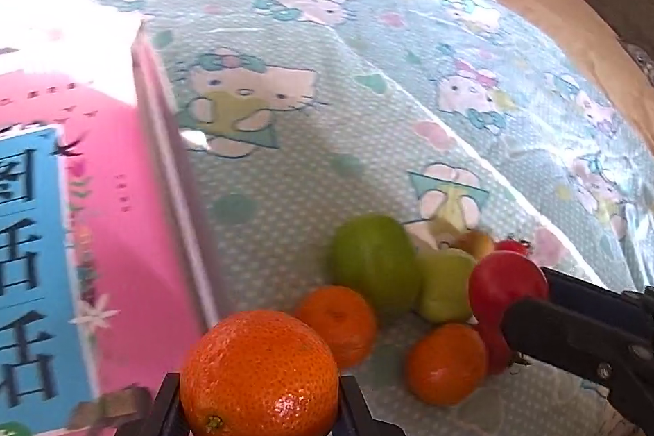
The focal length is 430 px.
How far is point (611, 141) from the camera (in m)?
0.368
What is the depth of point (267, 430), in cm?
9.3
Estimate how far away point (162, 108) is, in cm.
20.0
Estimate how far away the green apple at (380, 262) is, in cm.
20.0
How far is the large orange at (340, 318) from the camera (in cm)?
18.4
